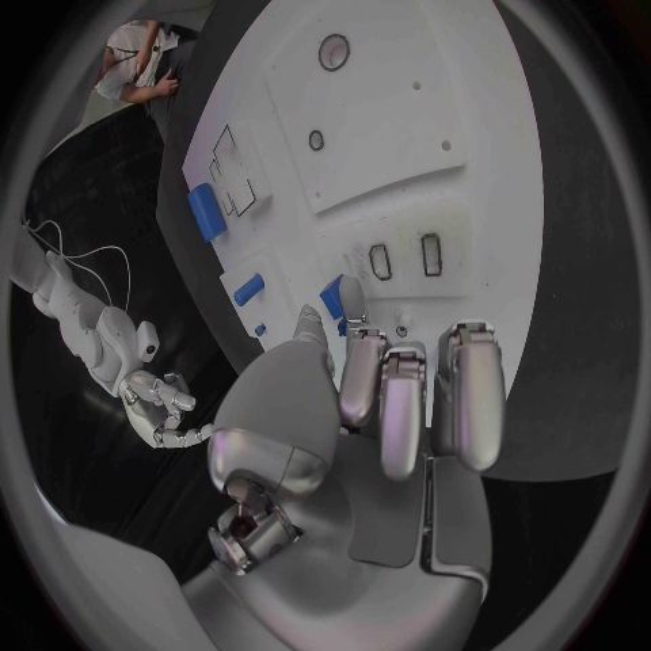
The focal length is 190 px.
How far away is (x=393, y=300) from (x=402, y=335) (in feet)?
0.080

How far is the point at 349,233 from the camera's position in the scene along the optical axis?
12.9 centimetres

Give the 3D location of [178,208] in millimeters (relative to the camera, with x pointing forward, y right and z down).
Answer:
(282, -315, -200)

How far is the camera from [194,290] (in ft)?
1.491

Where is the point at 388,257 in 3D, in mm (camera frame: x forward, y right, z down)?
(123, 42, -39)

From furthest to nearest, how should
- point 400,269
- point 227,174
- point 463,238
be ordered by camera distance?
point 227,174 → point 400,269 → point 463,238

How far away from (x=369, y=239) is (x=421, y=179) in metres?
0.048

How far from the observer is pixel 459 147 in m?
0.065

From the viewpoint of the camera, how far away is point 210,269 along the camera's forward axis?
32.4 cm

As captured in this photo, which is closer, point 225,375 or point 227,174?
point 227,174

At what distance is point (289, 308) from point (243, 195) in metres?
0.113

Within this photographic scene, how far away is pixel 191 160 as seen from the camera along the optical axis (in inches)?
7.14

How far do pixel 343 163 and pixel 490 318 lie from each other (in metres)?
0.135

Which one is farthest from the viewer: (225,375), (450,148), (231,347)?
(225,375)

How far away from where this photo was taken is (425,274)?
115 mm

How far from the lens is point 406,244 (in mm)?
111

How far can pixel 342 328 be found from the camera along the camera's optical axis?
17.6 cm

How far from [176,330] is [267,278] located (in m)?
0.889

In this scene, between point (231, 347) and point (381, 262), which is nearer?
point (381, 262)

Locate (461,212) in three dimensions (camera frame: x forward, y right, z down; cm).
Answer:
(8.2, 7.6, -5.3)

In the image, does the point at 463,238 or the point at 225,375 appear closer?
the point at 463,238

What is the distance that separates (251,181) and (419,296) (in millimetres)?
159

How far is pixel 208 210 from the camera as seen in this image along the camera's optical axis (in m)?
0.187
